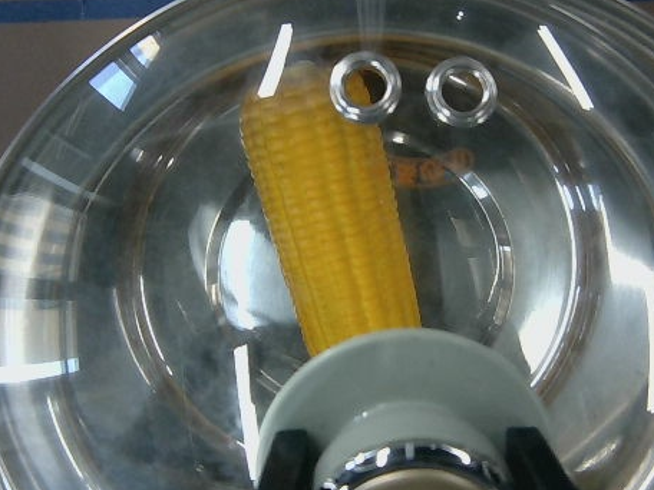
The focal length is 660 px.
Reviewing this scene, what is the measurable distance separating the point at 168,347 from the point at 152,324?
1.2 centimetres

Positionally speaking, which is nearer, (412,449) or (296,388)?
(412,449)

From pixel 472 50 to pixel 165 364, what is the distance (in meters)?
0.17

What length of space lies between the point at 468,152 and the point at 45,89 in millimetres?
198

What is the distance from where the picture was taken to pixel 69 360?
0.22m

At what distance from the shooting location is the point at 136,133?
0.20 meters

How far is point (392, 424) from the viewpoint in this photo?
0.14m

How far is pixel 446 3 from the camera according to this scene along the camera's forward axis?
0.591ft

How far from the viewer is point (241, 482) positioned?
274mm

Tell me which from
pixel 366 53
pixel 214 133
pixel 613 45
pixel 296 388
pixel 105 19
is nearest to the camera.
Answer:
pixel 296 388

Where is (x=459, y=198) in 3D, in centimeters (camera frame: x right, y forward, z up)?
(5.6, 27.8, 2.0)

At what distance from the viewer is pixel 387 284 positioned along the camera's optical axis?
0.24m

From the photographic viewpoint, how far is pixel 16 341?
8.01 inches

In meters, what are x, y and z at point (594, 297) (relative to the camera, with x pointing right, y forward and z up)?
(0.104, 0.255, -0.020)

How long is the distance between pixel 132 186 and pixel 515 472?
0.15m

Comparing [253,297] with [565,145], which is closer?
[565,145]

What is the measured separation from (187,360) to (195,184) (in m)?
0.07

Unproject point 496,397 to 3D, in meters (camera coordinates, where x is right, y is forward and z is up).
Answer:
(0.038, 0.147, -0.034)

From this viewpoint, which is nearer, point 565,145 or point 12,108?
point 565,145

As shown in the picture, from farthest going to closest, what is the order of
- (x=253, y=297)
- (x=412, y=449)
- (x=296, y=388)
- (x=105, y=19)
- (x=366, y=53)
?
(x=105, y=19) > (x=253, y=297) > (x=366, y=53) > (x=296, y=388) > (x=412, y=449)

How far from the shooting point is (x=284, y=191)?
230 mm

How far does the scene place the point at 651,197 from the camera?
20.6 cm

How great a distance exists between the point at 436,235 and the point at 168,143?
12.3cm
